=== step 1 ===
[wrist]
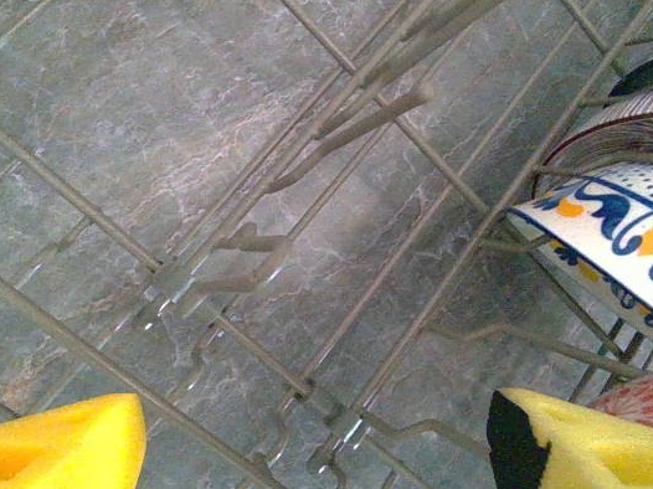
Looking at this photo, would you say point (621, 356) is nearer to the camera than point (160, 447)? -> no
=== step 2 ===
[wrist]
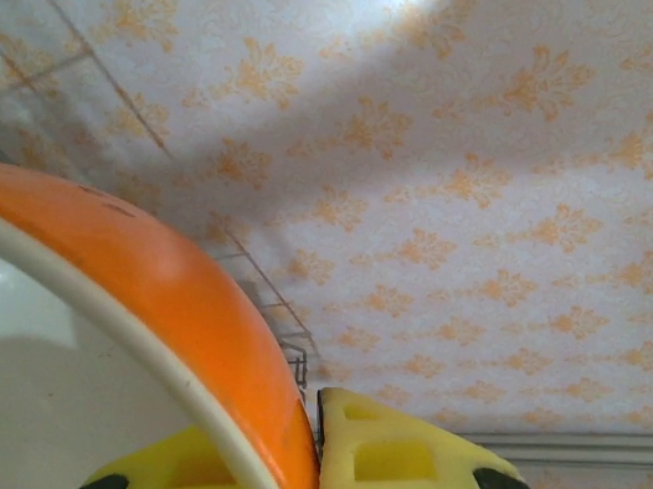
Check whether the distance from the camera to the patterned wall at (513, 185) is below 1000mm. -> yes
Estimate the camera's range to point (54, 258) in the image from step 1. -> 189mm
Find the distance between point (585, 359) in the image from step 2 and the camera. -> 561mm
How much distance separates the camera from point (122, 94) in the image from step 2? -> 389mm
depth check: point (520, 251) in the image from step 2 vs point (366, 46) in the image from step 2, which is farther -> point (520, 251) in the image from step 2
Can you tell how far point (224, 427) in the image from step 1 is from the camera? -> 211mm
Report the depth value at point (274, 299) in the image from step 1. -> 220mm
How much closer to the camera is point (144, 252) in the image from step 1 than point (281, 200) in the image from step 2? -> 251mm
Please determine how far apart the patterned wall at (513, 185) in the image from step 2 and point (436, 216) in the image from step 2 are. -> 69mm
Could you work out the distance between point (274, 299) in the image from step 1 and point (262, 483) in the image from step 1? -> 82mm
